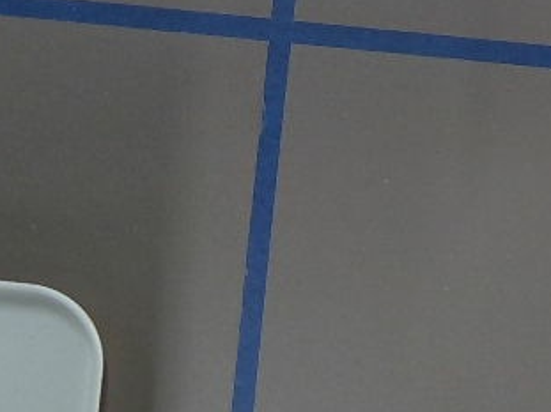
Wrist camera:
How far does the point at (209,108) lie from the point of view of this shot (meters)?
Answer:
roughly 0.370 meters
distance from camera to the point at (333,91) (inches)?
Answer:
roughly 14.6 inches
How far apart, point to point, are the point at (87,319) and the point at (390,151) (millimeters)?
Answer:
roughly 155 millimeters
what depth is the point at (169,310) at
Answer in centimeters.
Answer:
roughly 37.1 centimeters
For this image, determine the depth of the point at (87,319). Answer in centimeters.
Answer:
roughly 36.2 centimeters
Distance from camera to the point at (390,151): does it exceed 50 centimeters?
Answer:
no
